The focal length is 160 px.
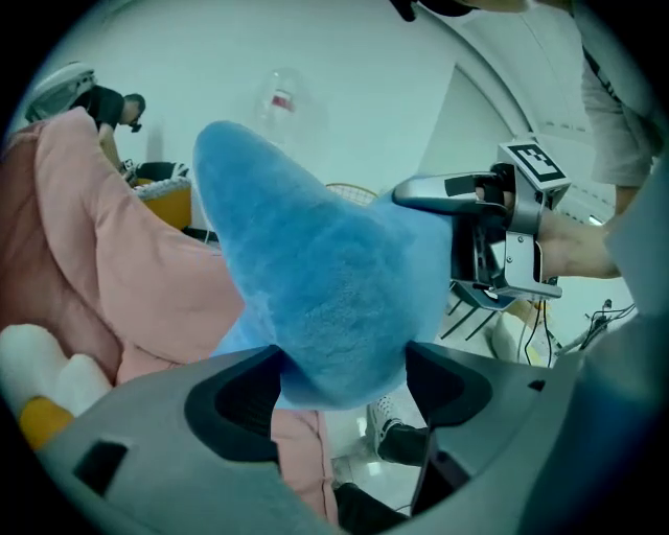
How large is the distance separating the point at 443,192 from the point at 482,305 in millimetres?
1198

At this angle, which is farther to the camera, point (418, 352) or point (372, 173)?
point (372, 173)

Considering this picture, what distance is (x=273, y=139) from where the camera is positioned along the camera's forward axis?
2.538 ft

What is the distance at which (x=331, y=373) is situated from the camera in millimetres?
75

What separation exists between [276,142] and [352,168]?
595mm

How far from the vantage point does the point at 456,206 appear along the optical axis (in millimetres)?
118

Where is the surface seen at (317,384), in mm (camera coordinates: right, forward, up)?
(-12, 76, -63)

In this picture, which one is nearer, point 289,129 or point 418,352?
point 418,352

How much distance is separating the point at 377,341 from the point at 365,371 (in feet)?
0.07

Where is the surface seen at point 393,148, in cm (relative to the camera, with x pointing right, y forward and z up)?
(43.8, 107.1, 98.7)

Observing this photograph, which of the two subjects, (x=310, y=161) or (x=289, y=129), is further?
(x=310, y=161)

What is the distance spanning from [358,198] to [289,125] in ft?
2.44

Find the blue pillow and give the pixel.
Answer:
[315,283]

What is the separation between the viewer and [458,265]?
0.543ft

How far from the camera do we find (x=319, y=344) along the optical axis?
0.07 m

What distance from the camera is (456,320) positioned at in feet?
4.43

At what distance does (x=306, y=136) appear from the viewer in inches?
36.49

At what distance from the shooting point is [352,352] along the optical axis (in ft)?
0.25
